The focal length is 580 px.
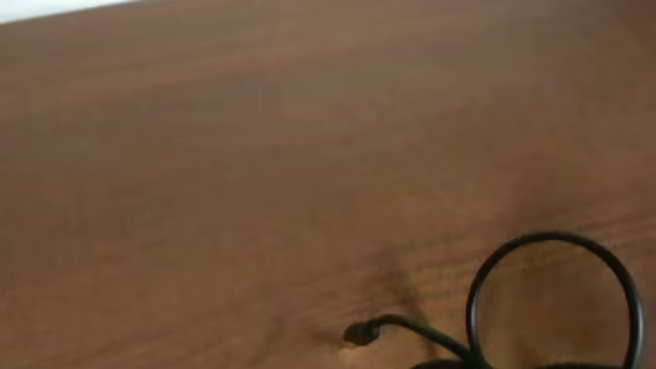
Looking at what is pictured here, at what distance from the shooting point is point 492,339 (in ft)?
1.248

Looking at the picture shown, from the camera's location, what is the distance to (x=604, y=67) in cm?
60.2

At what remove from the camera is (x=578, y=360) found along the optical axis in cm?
37.9

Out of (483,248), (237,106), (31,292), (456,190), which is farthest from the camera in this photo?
(237,106)

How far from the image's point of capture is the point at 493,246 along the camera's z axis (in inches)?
16.99

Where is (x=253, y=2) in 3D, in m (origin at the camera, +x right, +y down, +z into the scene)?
(-0.080, -0.193, 0.614)

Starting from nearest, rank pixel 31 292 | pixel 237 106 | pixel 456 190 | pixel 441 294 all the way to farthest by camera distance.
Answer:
pixel 31 292 < pixel 441 294 < pixel 456 190 < pixel 237 106

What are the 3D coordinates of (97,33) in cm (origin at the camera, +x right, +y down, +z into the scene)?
(-22.8, -15.1, 55.0)

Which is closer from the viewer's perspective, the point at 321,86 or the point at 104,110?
the point at 104,110

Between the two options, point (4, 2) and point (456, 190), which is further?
point (4, 2)

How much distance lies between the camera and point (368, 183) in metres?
0.457

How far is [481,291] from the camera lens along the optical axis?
404mm

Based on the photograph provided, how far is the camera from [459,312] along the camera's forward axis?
390 millimetres

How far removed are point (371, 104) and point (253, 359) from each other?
0.856ft

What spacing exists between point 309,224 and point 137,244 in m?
0.123

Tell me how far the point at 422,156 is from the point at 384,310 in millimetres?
150

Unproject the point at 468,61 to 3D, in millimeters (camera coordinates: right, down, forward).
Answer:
(131, -117, 583)

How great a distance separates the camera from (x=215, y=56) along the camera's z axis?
1.786 feet

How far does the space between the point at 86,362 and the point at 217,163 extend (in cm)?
18.3

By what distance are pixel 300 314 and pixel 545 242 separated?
188 mm

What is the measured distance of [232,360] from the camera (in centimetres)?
34.4

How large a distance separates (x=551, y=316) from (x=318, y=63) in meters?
0.295
